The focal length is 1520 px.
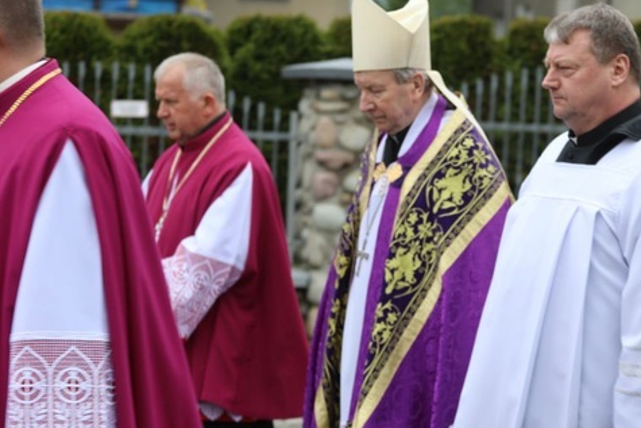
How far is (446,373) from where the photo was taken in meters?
5.28

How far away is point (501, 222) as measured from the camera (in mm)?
5423

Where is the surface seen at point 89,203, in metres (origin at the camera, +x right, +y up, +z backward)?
(-0.54, 0.03, -3.56)

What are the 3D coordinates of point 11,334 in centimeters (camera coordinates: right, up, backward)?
(-69, -27, -344)

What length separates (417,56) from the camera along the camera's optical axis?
5647 mm

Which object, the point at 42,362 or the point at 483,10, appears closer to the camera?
the point at 42,362

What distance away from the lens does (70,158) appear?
3564 millimetres

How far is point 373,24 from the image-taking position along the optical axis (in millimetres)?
5684

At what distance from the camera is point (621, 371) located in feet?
13.7

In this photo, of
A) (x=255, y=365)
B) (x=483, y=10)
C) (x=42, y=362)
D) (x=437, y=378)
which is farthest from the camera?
(x=483, y=10)

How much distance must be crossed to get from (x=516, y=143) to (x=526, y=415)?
871cm

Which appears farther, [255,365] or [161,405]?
[255,365]

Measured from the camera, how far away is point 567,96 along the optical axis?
444 cm

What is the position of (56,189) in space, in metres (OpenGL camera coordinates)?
(-0.61, 0.06, -3.52)

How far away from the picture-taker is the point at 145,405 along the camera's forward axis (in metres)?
3.59

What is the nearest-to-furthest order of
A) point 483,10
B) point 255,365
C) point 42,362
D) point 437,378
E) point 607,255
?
point 42,362
point 607,255
point 437,378
point 255,365
point 483,10

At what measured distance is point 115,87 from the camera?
1141 centimetres

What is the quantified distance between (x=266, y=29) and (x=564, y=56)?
913 cm

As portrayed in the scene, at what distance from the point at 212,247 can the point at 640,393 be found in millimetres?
2471

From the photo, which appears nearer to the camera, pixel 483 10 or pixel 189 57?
pixel 189 57

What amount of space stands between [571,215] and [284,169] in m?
8.20

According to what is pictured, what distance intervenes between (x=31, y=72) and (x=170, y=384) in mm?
827

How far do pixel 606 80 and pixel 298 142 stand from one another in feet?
23.9
